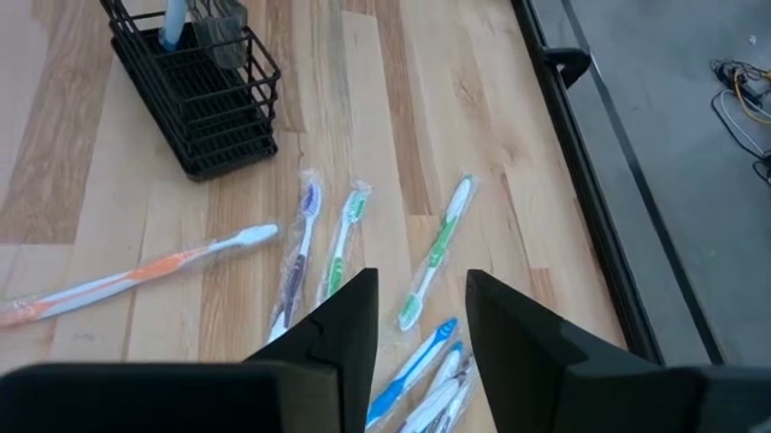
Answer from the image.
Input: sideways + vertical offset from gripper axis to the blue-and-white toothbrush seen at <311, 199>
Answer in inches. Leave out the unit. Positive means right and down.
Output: (-3.0, 1.9)
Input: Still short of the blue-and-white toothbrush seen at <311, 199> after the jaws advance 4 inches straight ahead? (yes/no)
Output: Yes.
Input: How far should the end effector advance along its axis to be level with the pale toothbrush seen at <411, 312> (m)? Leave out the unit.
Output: 0.189
